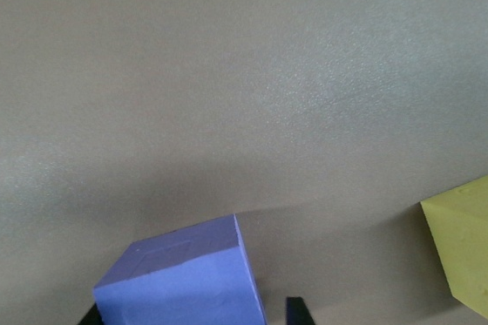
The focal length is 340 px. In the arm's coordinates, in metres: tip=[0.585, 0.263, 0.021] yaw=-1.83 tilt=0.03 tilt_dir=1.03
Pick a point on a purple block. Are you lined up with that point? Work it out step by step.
Purple block: at (179, 301)
Where the gripper would land: (200, 307)
Error right in the picture ≈ -0.005 m
Error up in the picture ≈ 0.018 m
Picture right, in the arm's axes = (cos(yaw), sin(yaw)) = (cos(-1.83), sin(-1.83)) = (-0.256, -0.967)
Picture up, in the arm's axes = (-sin(yaw), cos(yaw)) = (0.967, -0.256)
Move = error right × picture right + error up × picture up = -0.005 × (-0.256, -0.967) + 0.018 × (0.967, -0.256) = (0.019, 0.000) m
Target = tip + move = (0.585, 0.263) + (0.019, 0.000) = (0.604, 0.263) m
Distance to move = √(0.019² + 0.000²) = 0.019 m
Lined up (within 0.02 m)? 0.019 < 0.02, so yes
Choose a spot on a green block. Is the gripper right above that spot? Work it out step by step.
Green block: at (461, 214)
Where the gripper would land: (200, 307)
Error right in the picture ≈ 0.119 m
Error up in the picture ≈ 0.047 m
Picture right, in the arm's axes = (cos(yaw), sin(yaw)) = (cos(-1.83), sin(-1.83)) = (-0.256, -0.967)
Picture up, in the arm's axes = (-sin(yaw), cos(yaw)) = (0.967, -0.256)
Move = error right × picture right + error up × picture up = 0.119 × (-0.256, -0.967) + 0.047 × (0.967, -0.256) = (0.015, -0.127) m
Target = tip + move = (0.585, 0.263) + (0.015, -0.127) = (0.600, 0.136) m
Distance to move = √(0.015² + (-0.127)²) = 0.128 m
Lined up (within 0.02 m)? 0.128 ≥ 0.02, so no
